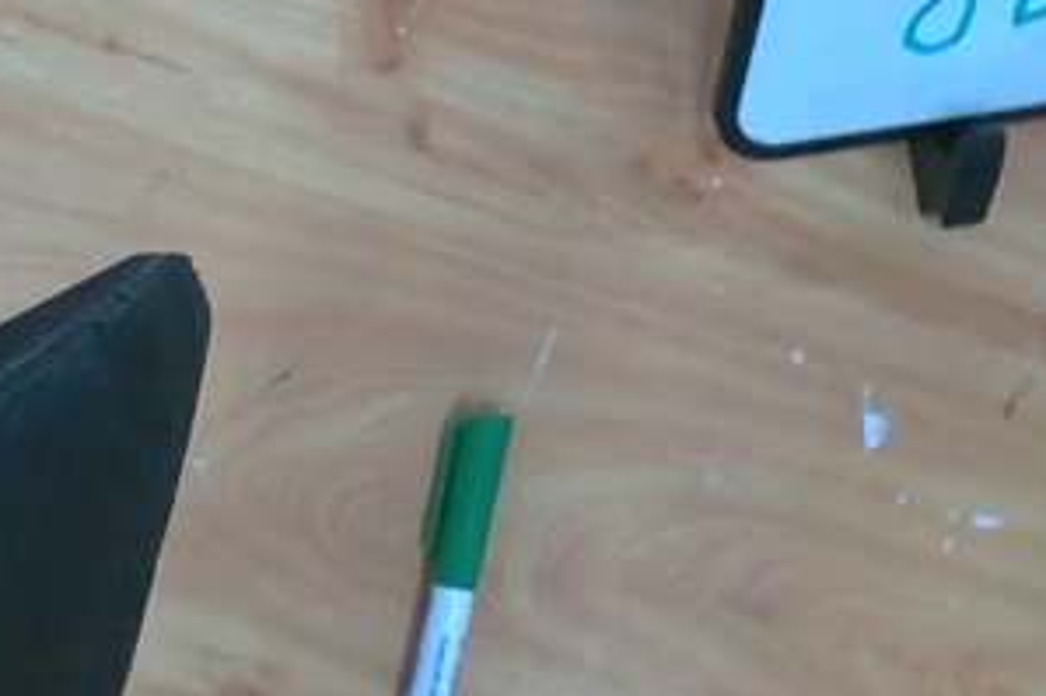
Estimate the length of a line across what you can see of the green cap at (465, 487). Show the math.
True size ≈ 4.0 cm
Endpoints: (444, 586), (481, 415)
Size in the image = √((481 − 444)² + (586 − 415)²) = 175 px
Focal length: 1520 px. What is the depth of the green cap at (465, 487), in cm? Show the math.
Depth = focal length × true size ÷ size in the image = 1520 × 4.0 ÷ 175 = 34.7 cm
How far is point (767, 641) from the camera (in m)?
0.383
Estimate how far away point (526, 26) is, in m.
0.394
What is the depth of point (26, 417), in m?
0.109
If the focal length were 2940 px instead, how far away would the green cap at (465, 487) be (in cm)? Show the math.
Depth = focal length × true size ÷ size in the image = 2940 × 4.0 ÷ 175 = 67.2 cm
